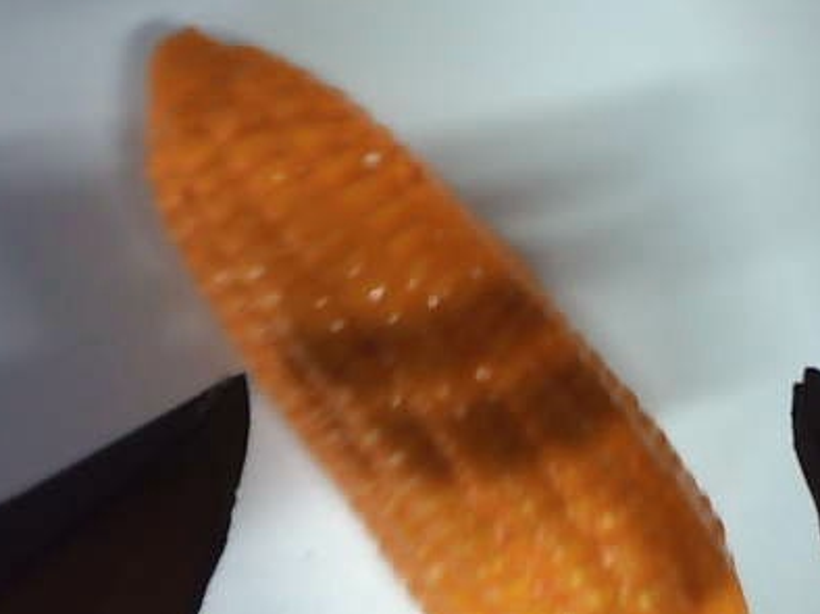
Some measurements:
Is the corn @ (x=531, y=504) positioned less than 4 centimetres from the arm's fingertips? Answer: yes
